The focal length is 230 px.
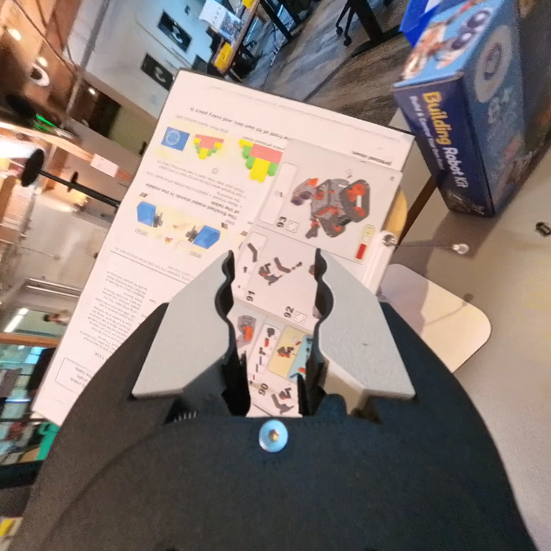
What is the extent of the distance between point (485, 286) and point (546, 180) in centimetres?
14.5

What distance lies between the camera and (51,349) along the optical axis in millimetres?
1332

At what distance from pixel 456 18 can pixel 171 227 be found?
30.9cm

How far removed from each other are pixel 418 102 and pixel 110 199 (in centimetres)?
314.7

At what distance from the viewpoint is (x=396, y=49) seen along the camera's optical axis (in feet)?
5.585

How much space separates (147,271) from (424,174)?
46.2cm

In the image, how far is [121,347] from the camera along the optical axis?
7.3cm

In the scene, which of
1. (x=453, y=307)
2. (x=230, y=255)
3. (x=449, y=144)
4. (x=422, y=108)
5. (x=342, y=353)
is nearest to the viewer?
(x=342, y=353)

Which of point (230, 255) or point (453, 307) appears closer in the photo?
point (230, 255)

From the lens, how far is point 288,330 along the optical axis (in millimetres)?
228

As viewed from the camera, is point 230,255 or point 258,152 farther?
point 258,152

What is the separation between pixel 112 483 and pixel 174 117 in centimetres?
33.7

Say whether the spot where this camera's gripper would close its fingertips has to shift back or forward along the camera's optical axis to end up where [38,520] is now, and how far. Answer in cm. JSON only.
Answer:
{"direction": "back", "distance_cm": 11.0}

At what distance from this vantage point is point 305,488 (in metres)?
0.042

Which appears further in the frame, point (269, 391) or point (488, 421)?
point (488, 421)

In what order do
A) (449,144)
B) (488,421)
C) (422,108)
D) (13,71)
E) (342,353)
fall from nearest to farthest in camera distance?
(342,353) → (422,108) → (449,144) → (488,421) → (13,71)

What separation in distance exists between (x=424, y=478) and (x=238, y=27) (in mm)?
4895

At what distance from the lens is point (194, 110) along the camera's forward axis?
272 mm

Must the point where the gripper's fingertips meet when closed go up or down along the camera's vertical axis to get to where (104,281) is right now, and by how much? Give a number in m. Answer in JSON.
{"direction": "down", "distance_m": 0.023}

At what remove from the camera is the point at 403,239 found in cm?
39.4

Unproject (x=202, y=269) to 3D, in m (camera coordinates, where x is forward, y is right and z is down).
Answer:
(0.253, -0.080, -0.007)

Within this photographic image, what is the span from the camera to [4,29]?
11.967 feet

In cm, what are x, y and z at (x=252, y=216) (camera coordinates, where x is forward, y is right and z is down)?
(25.2, -2.6, -6.4)

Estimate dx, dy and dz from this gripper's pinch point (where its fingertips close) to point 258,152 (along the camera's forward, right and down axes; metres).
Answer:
(0.106, -0.019, -0.121)

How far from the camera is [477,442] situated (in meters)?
0.051

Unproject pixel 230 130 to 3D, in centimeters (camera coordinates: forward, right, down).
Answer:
(26.4, -5.2, -16.6)

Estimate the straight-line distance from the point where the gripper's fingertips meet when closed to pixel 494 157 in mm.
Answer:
268
